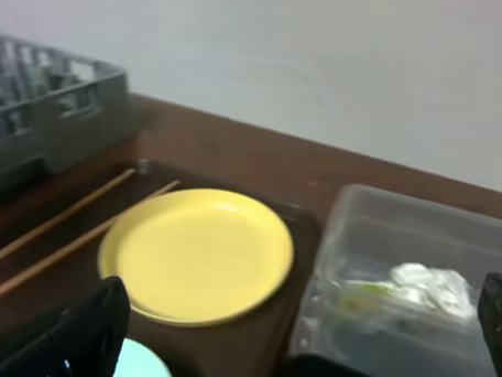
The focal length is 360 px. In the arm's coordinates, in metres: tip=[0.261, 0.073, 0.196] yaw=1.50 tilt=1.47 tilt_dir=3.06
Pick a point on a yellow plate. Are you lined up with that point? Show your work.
Yellow plate: at (195, 249)
Where the gripper would land, going straight down: below the image
Offset right in the image ≈ -0.090 m
Offset up in the image ≈ 0.224 m
Image right, in the arm's axes = (cos(yaw), sin(yaw)) = (cos(1.50), sin(1.50)) = (0.071, 0.997)
Image up, in the arm's axes = (-sin(yaw), cos(yaw)) = (-0.997, 0.071)
Move = offset right * image right + offset up * image up = -0.090 * (0.071, 0.997) + 0.224 * (-0.997, 0.071) = (-0.230, -0.074) m
Target = tip + move = (0.261, 0.073) + (-0.230, -0.074) = (0.031, -0.001) m
Distance to move = sqrt((-0.230)^2 + (-0.074)^2) = 0.242 m
Lined up (within 0.02 m)? 0.242 >= 0.02, so no
